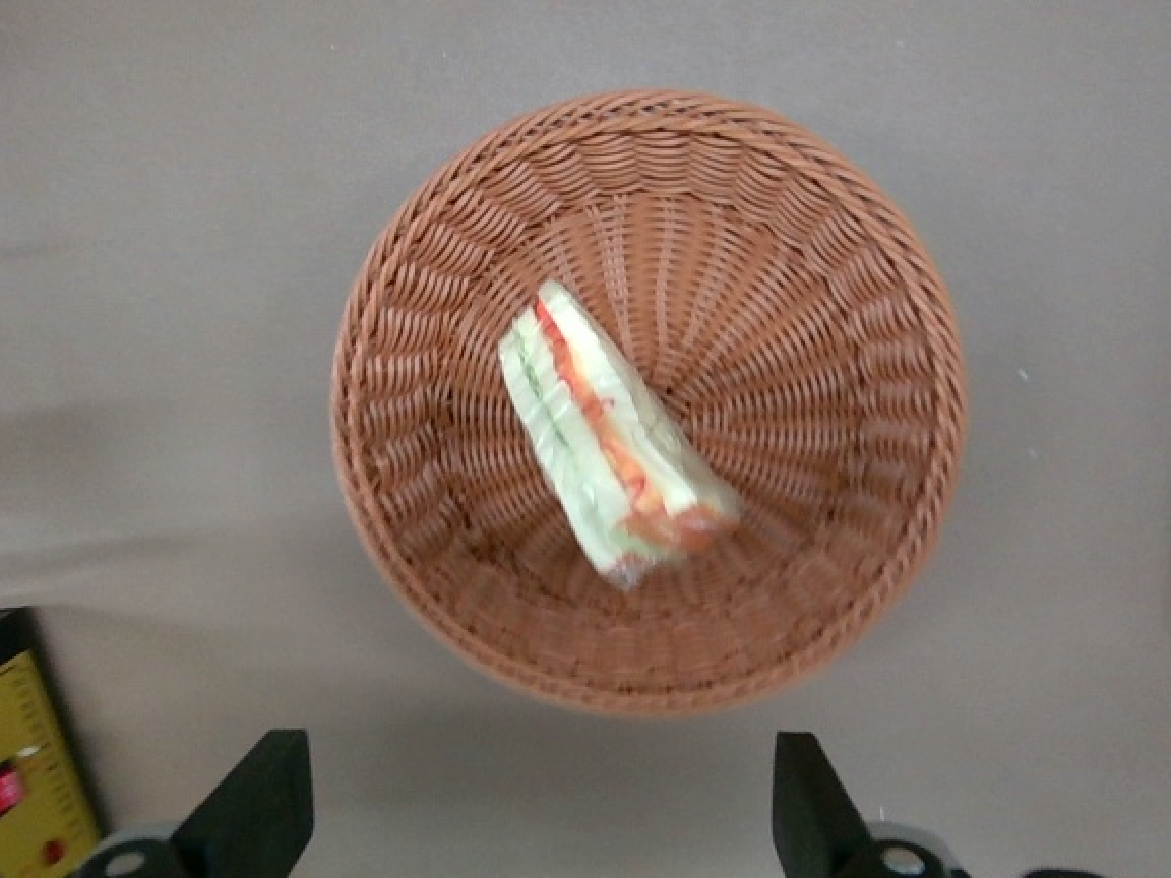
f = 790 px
Looking at this photo, what's the depth of the basket in mm?
Answer:
about 385 mm
Judging by the image, how wide do you think the basket is in mm?
Answer:
about 290 mm
